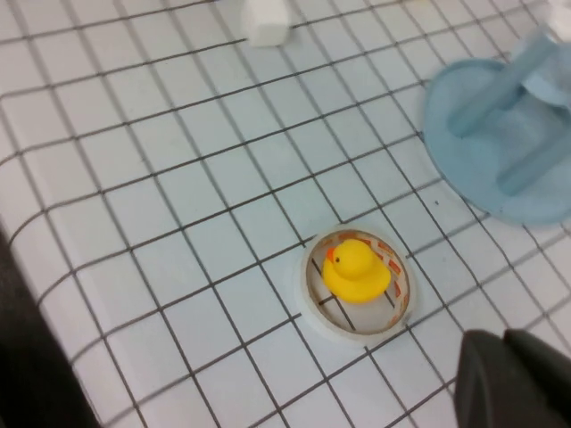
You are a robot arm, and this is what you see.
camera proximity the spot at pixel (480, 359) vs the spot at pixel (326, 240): The spot at pixel (480, 359).
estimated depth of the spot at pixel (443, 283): 41.1 cm.
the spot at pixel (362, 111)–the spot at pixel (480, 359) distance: 37.9 cm.
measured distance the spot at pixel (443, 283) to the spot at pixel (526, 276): 7.6 cm.
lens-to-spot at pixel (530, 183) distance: 44.6 cm.
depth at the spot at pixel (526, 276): 43.3 cm.
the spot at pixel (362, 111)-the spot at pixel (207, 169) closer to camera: The spot at pixel (207, 169).
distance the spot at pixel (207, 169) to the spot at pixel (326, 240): 10.2 cm.
